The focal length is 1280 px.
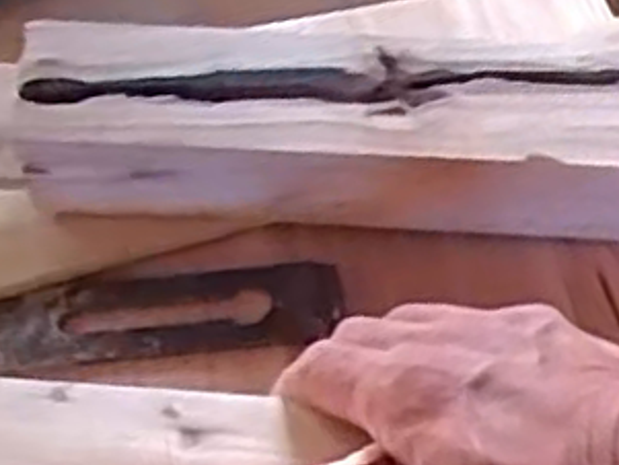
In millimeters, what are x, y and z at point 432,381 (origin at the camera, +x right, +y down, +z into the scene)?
(37, 45, 390)

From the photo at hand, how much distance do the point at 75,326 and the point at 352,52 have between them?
16.0cm

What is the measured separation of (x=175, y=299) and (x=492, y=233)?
0.449 ft

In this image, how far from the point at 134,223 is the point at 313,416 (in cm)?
15.4

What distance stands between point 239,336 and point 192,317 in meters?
0.023

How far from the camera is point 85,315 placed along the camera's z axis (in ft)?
1.750

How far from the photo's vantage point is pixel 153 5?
4.489 feet

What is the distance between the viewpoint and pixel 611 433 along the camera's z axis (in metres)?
0.376

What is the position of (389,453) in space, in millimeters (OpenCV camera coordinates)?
(25, 68, 395)

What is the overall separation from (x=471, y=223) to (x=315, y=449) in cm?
15.0

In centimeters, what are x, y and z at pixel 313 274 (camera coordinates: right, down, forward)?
(0.2, 1.8, 54.0)

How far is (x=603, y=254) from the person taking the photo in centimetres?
54.5

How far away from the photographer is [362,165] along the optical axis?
50.5 centimetres

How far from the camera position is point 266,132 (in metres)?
0.499

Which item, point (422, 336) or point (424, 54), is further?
point (424, 54)

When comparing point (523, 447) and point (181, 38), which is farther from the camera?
point (181, 38)

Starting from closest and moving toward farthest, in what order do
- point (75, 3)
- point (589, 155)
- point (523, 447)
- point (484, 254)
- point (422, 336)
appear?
1. point (523, 447)
2. point (422, 336)
3. point (589, 155)
4. point (484, 254)
5. point (75, 3)

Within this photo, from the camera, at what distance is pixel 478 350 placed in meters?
0.401

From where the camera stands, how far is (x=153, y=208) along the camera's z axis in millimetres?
548

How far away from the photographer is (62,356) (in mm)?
521

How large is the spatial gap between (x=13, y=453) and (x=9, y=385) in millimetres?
26

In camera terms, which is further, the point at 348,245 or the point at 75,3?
the point at 75,3

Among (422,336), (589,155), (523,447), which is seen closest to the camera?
(523,447)
